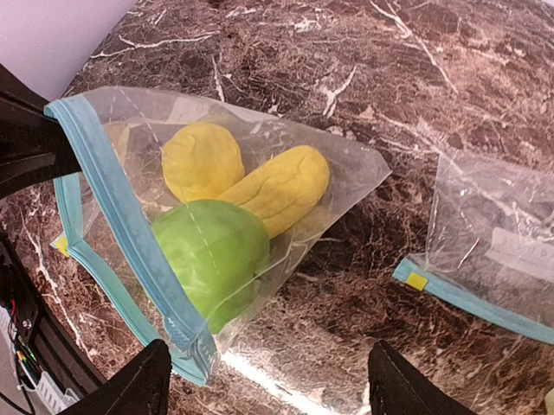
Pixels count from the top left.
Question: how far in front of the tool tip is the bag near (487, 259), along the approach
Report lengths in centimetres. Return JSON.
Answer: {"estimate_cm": 9.0}

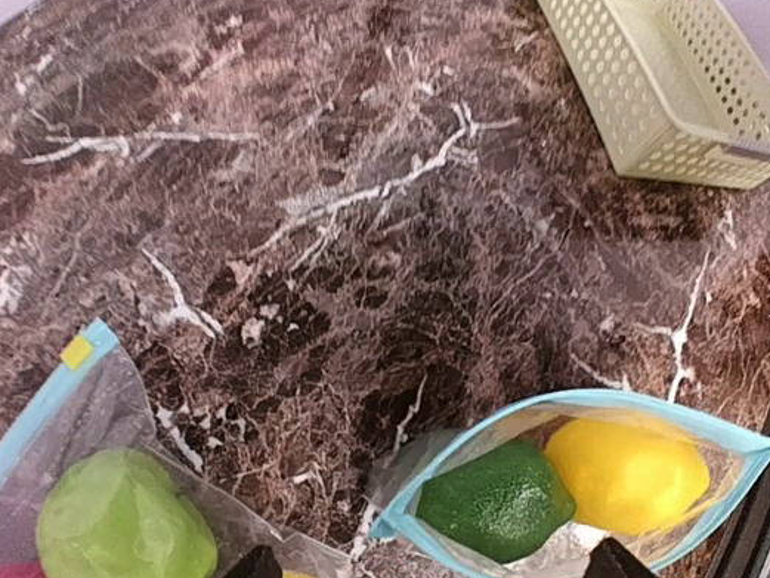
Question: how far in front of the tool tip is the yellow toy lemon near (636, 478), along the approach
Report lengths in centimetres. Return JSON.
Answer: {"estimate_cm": 9.2}

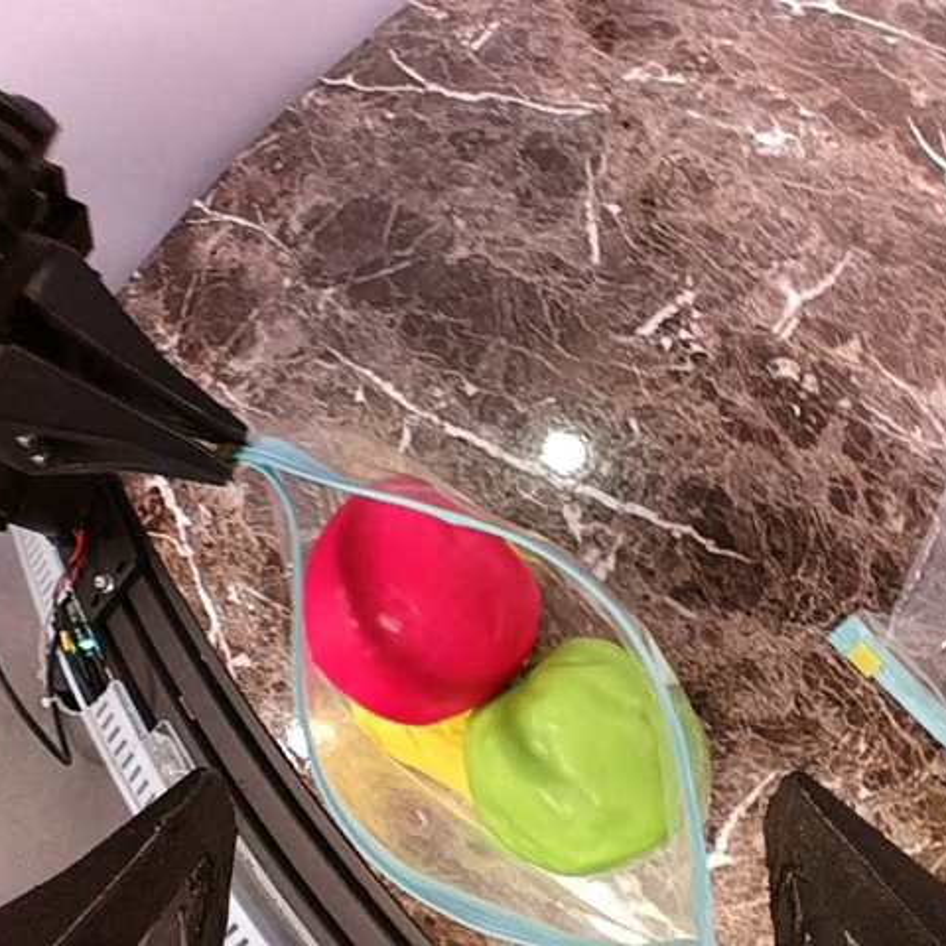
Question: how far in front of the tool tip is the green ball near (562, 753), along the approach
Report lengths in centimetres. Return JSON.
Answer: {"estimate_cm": 6.5}

